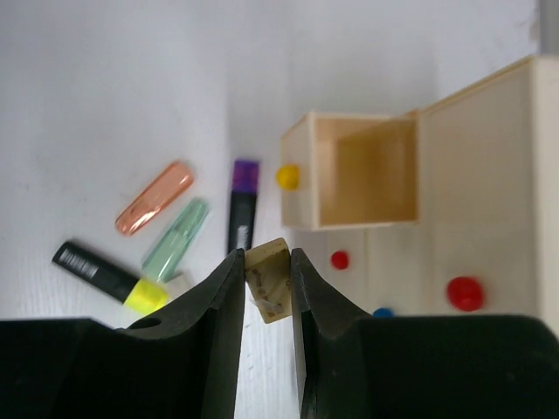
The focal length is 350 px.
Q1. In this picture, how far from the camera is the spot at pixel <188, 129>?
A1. roughly 34.3 centimeters

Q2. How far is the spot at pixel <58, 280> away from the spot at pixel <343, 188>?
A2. roughly 26.7 centimeters

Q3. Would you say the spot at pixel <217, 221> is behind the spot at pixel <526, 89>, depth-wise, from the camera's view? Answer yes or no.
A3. yes

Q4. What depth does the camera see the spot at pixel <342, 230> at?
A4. roughly 34.3 centimeters

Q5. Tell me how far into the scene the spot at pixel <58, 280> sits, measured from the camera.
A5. roughly 30.9 centimeters

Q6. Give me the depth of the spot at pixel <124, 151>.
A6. roughly 32.7 centimeters

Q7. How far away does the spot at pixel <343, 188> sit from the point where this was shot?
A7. roughly 29.3 centimeters

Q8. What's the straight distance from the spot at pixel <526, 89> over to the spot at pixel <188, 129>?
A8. roughly 27.9 centimeters

